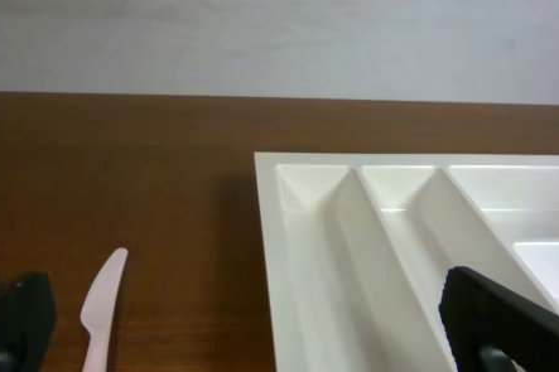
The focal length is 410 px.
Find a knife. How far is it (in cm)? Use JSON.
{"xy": [100, 303], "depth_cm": 28.3}
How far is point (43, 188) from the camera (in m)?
0.397
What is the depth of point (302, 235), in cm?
36.3
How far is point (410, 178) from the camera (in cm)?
38.2
